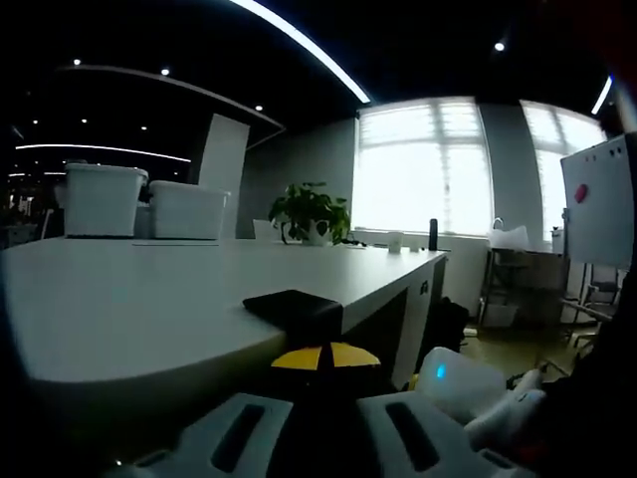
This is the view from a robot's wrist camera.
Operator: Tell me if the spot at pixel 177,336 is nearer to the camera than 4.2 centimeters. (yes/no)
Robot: no
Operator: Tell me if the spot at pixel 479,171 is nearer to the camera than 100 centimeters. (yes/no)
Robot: no
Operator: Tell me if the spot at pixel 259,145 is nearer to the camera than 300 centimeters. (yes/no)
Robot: no
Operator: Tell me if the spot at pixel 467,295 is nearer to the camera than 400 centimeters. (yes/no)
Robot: yes
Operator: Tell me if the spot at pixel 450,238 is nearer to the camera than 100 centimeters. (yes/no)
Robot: no
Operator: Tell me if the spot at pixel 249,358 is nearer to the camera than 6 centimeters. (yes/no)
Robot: no
